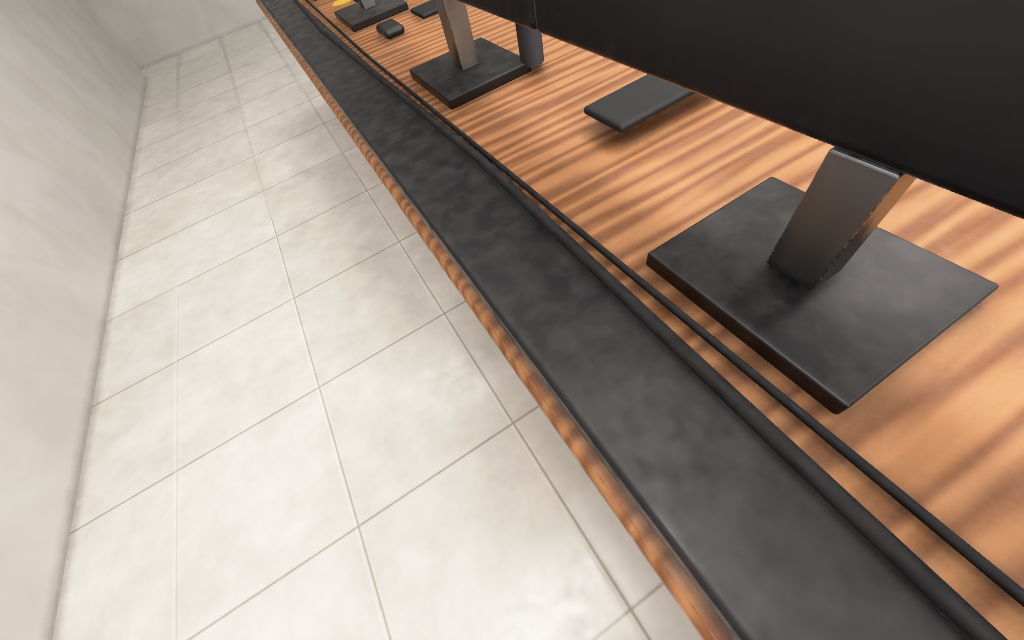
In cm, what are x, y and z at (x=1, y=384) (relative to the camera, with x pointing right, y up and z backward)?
(-199.4, -25.2, -143.1)

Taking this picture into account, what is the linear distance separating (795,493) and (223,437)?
1.850 meters

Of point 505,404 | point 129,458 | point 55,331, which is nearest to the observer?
point 505,404

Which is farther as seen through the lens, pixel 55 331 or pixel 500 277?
pixel 55 331

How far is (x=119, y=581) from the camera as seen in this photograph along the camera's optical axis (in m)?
1.235

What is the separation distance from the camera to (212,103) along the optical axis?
147.12 inches

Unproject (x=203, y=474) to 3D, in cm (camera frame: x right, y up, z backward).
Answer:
(-118.1, -59.1, -140.2)

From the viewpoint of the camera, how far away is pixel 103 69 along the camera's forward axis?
3.724 metres

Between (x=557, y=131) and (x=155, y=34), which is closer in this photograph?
(x=557, y=131)

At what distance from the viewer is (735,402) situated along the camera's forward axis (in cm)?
40.3

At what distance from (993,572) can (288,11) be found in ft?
9.429

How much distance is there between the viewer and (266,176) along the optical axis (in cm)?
264.9

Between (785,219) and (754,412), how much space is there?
0.362 meters

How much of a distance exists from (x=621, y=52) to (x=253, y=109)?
4.176 metres

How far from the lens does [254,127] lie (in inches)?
125.62

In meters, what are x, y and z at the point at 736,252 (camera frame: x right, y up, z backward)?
(0.344, 0.103, -0.561)

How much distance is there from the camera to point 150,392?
66.40 inches

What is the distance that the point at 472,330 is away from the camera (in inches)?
60.93

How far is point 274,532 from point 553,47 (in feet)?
6.031

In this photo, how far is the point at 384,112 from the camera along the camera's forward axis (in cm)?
101.5

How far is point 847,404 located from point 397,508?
3.969ft

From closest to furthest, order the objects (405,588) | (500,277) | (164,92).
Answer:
(500,277), (405,588), (164,92)
